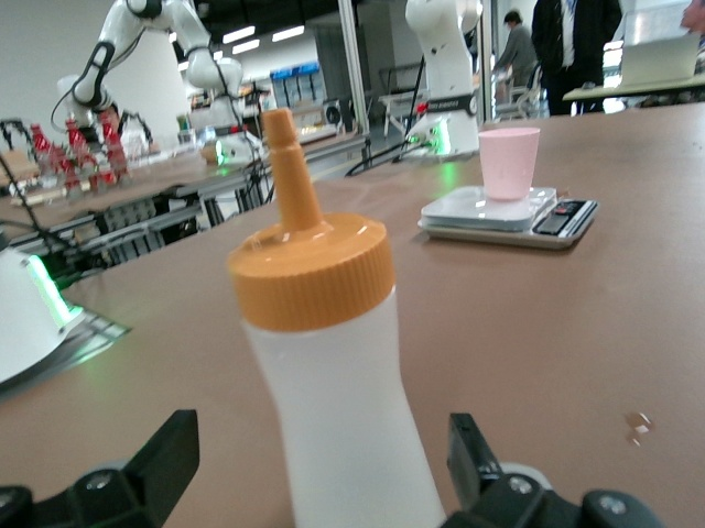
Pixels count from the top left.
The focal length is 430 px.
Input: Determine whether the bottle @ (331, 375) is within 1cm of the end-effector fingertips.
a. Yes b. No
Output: b. No
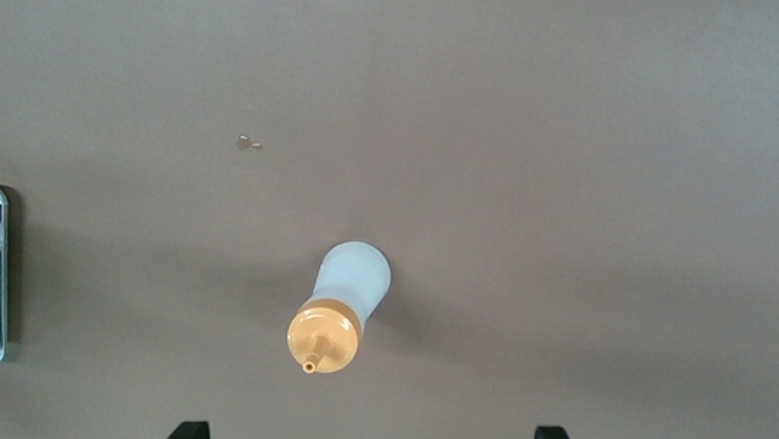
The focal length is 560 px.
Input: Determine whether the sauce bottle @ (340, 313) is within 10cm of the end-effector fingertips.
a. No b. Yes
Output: a. No
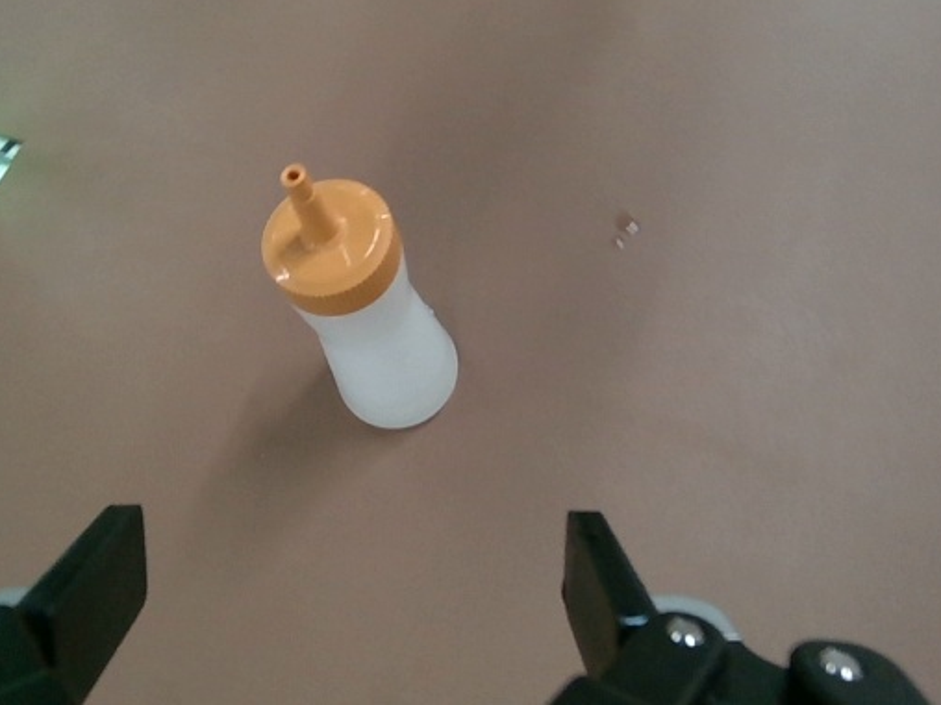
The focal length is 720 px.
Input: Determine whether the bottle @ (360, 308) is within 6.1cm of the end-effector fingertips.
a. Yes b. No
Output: b. No
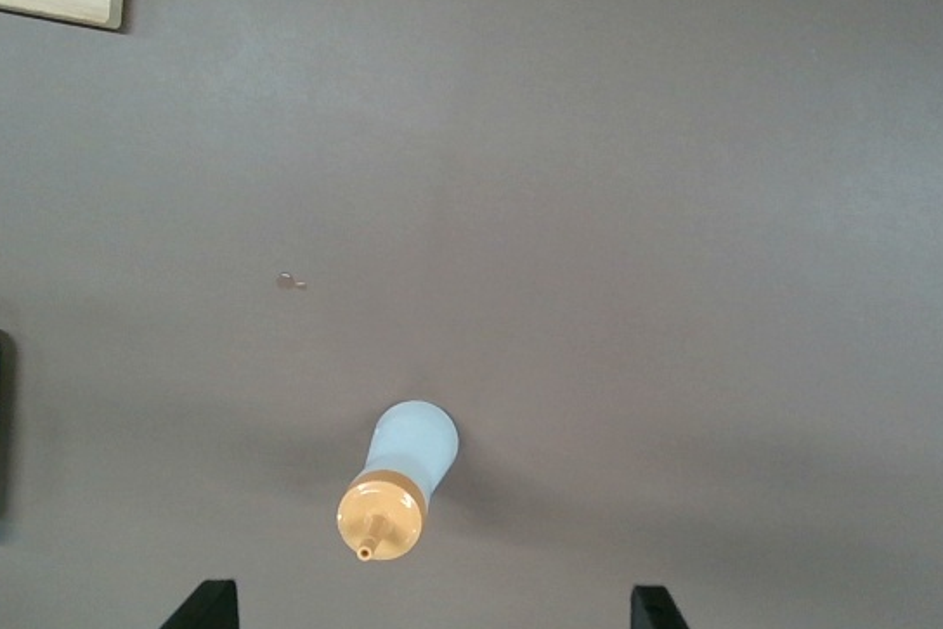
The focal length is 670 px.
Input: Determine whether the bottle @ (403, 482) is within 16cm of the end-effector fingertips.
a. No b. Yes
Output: a. No
